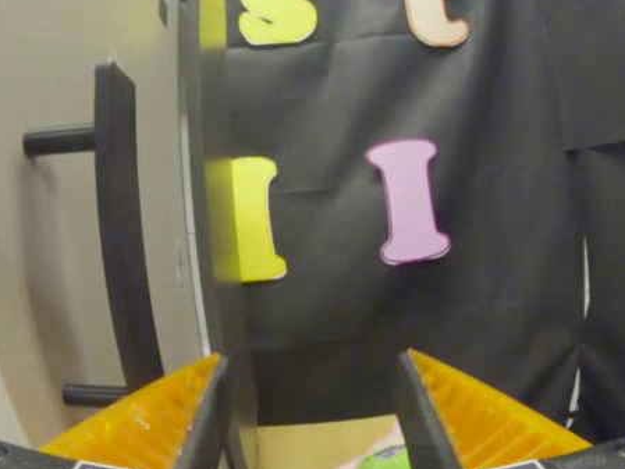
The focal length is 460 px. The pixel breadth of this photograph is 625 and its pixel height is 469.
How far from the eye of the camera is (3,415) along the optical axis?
0.340ft

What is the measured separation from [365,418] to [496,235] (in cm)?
63.1

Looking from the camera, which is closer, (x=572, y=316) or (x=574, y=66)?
(x=574, y=66)

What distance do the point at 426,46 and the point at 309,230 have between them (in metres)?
0.608

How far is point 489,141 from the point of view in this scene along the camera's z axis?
1030 millimetres

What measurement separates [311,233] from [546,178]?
2.025 ft

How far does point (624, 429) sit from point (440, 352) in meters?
0.596

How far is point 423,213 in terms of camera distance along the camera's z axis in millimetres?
1029

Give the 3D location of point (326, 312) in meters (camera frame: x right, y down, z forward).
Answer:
(0.034, 0.214, 1.062)

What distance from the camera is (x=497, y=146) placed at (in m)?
1.026

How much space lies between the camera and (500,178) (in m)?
1.032

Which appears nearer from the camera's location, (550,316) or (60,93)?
(60,93)

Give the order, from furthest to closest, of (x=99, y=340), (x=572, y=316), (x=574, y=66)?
(x=572, y=316), (x=574, y=66), (x=99, y=340)

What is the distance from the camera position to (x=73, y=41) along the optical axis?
17.3 cm

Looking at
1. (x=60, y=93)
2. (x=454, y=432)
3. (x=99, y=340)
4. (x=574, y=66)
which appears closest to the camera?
(x=454, y=432)

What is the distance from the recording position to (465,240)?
3.451 ft

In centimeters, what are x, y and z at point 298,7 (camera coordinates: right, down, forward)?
(-3.5, -66.2, 101.9)

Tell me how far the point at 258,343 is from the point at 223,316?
588mm

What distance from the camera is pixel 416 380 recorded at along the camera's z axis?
5.05 inches

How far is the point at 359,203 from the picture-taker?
104.6 cm

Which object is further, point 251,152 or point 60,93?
point 251,152

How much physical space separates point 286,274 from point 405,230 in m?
0.305

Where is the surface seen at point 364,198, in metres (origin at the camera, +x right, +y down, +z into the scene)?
(0.122, -0.095, 1.046)
